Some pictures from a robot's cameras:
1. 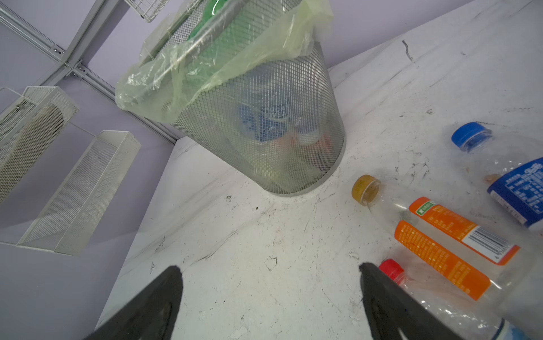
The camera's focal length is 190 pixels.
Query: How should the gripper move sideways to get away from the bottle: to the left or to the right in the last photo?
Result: left
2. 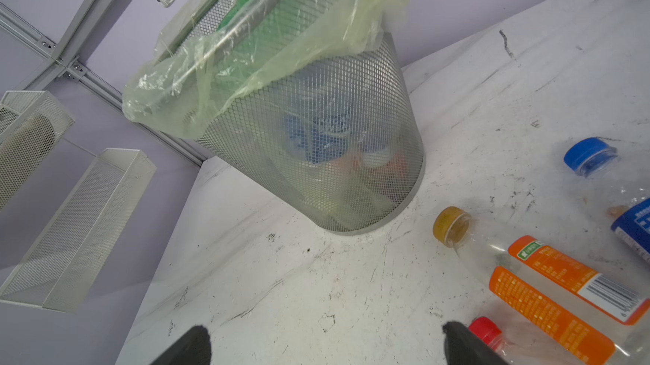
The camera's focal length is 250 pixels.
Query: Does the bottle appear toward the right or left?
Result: right
